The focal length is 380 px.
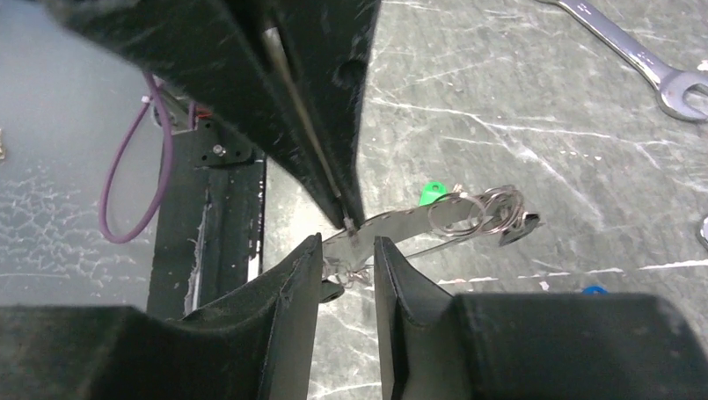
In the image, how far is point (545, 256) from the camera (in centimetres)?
32.3

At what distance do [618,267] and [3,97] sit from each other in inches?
30.19

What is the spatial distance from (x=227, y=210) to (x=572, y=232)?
33.2cm

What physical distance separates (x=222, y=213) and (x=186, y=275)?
0.07 meters

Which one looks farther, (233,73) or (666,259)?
(666,259)

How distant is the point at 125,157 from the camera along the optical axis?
0.45 meters

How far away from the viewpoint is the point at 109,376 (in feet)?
0.11

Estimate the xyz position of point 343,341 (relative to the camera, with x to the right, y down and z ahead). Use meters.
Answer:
(-0.009, 0.125, 0.338)

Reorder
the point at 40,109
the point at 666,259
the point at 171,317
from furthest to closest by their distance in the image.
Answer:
the point at 40,109, the point at 171,317, the point at 666,259

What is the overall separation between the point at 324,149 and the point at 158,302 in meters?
0.35

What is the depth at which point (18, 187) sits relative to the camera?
1.560 feet

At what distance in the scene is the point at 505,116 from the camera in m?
0.37

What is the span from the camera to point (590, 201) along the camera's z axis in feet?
1.08

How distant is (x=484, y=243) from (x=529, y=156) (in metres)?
0.09

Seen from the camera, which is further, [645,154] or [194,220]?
[194,220]

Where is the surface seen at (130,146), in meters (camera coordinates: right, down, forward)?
(-0.265, -0.064, 0.456)

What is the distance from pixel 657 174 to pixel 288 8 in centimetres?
37.8

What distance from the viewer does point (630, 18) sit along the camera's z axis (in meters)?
0.38

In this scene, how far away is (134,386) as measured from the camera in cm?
3.5

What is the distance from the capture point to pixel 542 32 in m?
0.39

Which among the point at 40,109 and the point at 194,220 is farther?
the point at 40,109

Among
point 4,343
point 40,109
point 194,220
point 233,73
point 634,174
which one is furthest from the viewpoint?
point 40,109

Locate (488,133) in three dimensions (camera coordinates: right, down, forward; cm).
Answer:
(13.2, -6.5, 37.0)
